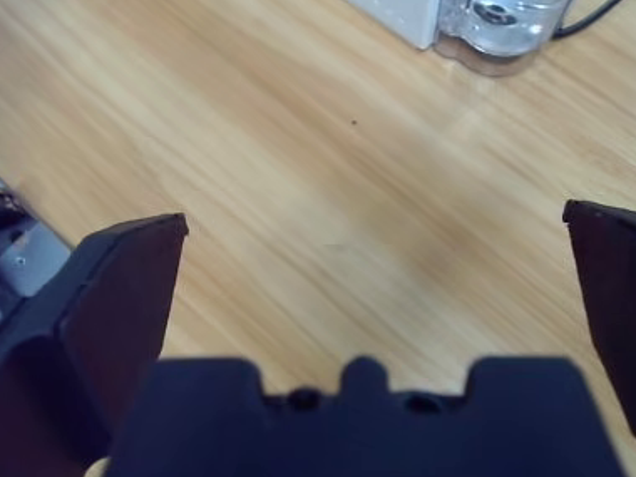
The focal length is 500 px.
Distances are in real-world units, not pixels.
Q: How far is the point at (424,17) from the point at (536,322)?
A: Roughly 0.211 m.
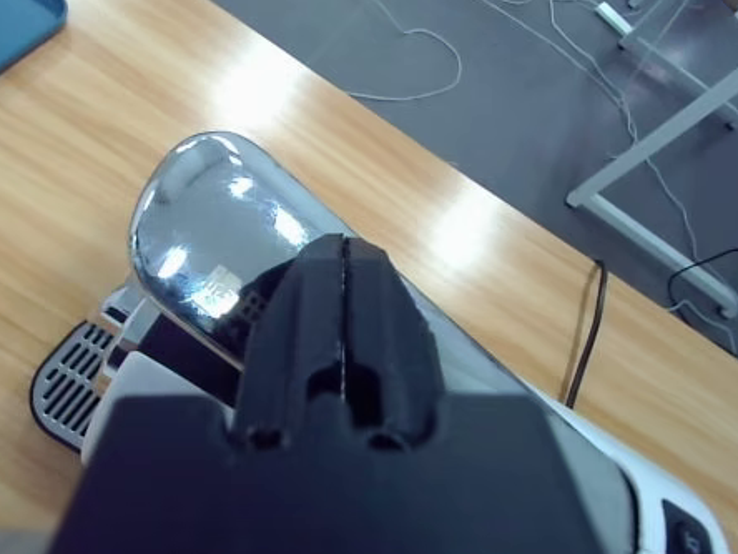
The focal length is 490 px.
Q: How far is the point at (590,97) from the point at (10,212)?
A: Roughly 2.354 m.
